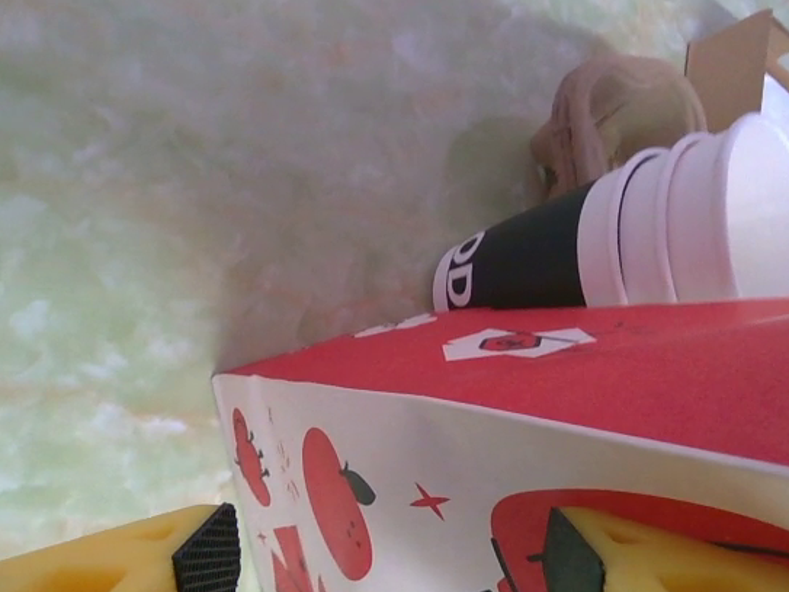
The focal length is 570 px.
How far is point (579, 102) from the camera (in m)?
0.28
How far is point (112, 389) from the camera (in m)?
0.22
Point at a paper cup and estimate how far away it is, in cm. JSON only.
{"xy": [518, 262], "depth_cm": 21.6}
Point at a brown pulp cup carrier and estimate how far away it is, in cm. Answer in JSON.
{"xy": [621, 105], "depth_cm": 31.3}
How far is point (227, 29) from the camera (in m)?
0.25
